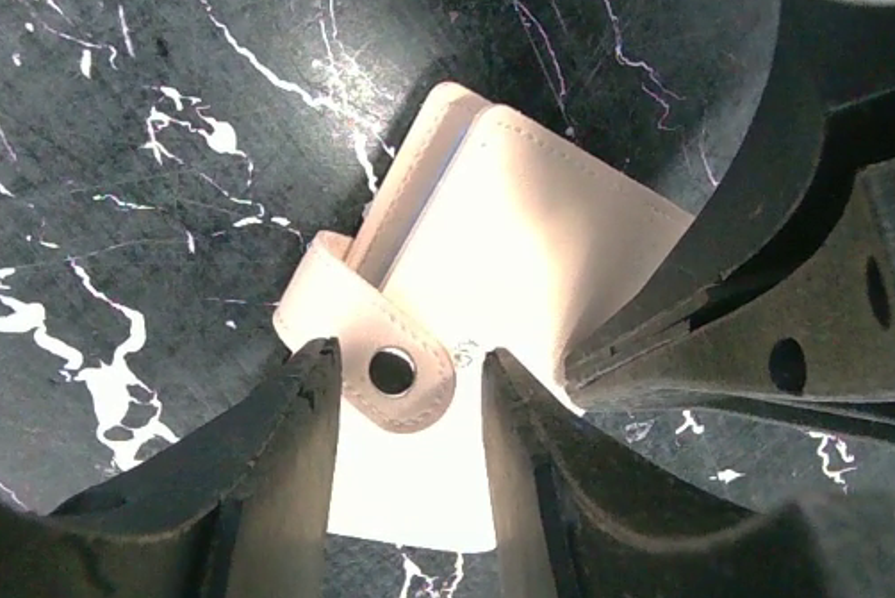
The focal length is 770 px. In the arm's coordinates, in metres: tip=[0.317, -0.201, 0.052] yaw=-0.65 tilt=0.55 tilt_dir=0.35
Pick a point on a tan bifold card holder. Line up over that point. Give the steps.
Tan bifold card holder: at (514, 240)
Where the gripper would land: (406, 357)
Error right in the picture ≈ 0.028 m
Error up in the picture ≈ 0.016 m
Picture right, in the arm's axes = (cos(yaw), sin(yaw)) = (cos(-0.65), sin(-0.65)) = (0.796, -0.605)
Picture up, in the arm's axes = (-sin(yaw), cos(yaw)) = (0.605, 0.796)
Move = error right * picture right + error up * picture up = 0.028 * (0.796, -0.605) + 0.016 * (0.605, 0.796) = (0.032, -0.004) m
New position = tip + move = (0.317, -0.201) + (0.032, -0.004) = (0.349, -0.205) m
Distance to move = sqrt(0.032^2 + (-0.004)^2) = 0.032 m
Lined up before moving (within 0.02 m)? 0.032 >= 0.02, so no
